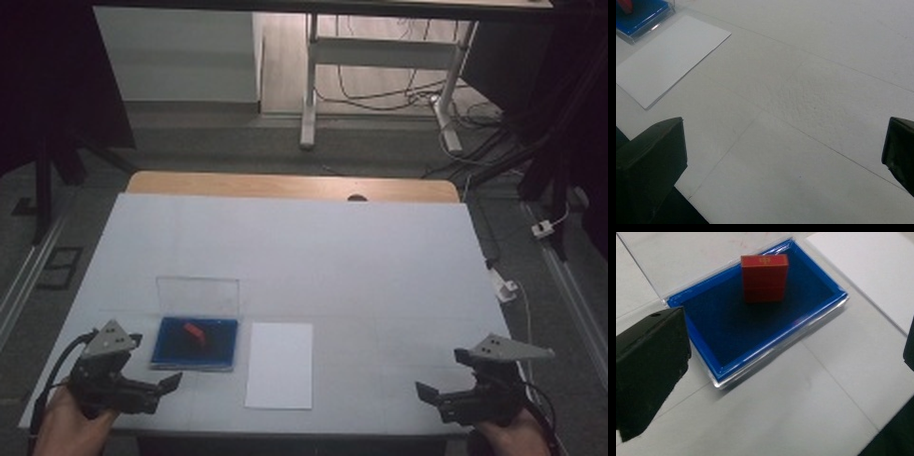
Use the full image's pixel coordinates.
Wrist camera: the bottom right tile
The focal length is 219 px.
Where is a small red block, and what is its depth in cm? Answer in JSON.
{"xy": [764, 278], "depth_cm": 16.3}
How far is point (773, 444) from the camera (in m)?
0.15
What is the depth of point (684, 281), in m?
0.20
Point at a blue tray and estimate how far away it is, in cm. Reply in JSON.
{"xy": [720, 335], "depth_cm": 16.9}
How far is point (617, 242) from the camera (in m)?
0.22
